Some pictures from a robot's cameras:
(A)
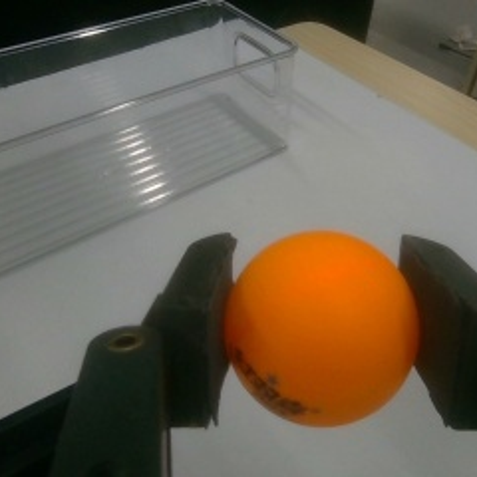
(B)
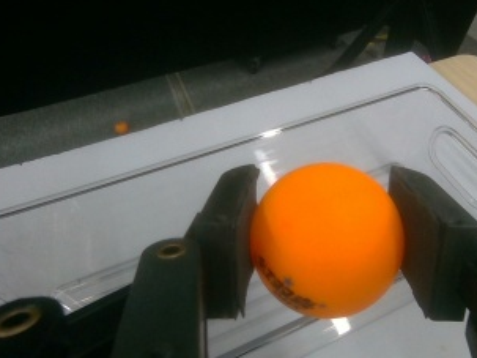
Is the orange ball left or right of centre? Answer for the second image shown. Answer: Right.
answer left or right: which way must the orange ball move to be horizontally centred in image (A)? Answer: Left.
